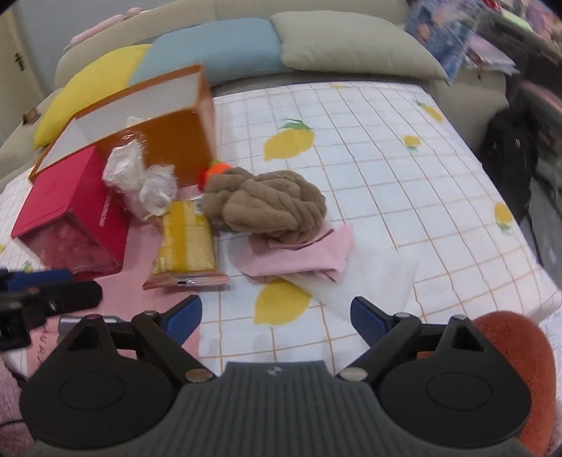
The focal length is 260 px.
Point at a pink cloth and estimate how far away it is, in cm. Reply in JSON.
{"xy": [325, 257], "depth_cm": 25.5}
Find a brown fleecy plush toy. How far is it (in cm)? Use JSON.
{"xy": [278, 205], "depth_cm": 23.9}
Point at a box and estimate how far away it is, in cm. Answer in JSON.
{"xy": [71, 223], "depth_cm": 21.7}
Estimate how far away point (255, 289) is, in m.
0.265
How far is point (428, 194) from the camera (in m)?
0.316
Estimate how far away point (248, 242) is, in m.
0.285
